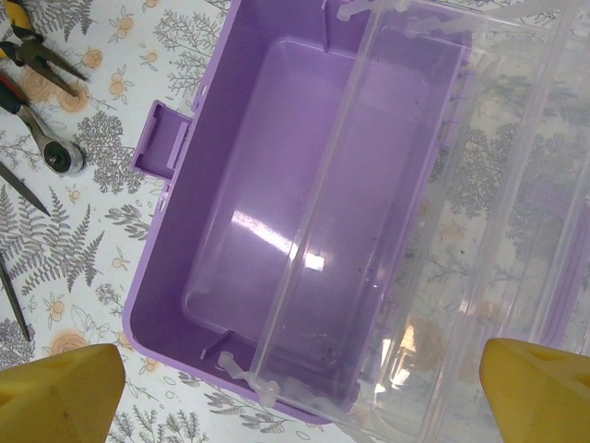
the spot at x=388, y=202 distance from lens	0.28 m
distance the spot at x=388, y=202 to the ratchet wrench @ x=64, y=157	0.27 m
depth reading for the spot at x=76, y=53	0.33 m
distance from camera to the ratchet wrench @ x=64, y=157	0.31 m
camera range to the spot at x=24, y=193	0.32 m
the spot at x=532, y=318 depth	0.27 m
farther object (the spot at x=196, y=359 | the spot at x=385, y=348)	the spot at x=385, y=348
